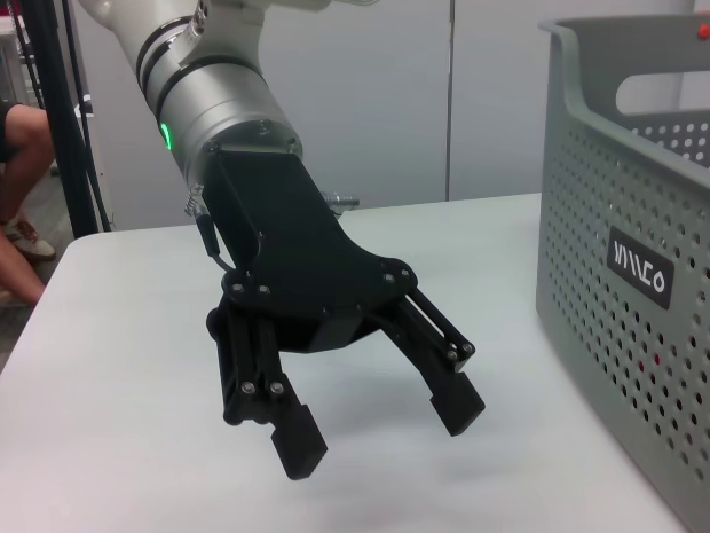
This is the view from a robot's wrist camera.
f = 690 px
how far apart point (x=266, y=315) and point (x=329, y=233)
In mm, please. -> 54 millimetres
Looking at this photo, what's the depth of point (x=266, y=315)? In mm, please. -> 271 millimetres
Which is further into the scene, point (x=641, y=62) or point (x=617, y=498)? -> point (x=641, y=62)
How do point (x=225, y=512) and point (x=531, y=235) compare, which is closer to the camera? -> point (x=225, y=512)
What's the straight distance from point (x=196, y=516) over to point (x=225, y=512)? In mm, please. -> 13 millimetres
Distance of point (x=196, y=516) from the lens? In mm, please. -> 331 millimetres
Point (x=329, y=233) is how far from the camera? In mm, please. -> 306 millimetres
